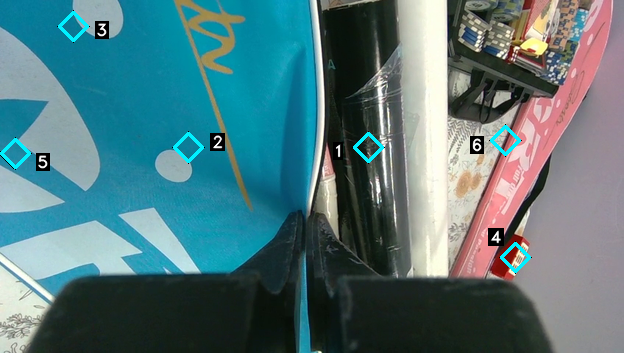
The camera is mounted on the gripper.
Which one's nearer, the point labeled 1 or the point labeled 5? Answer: point labeled 5
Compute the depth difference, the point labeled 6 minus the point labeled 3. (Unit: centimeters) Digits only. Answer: 40.8
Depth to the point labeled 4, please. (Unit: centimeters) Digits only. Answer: 67.9
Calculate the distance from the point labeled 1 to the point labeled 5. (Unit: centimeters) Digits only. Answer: 23.6
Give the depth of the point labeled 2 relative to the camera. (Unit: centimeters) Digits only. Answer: 18.1
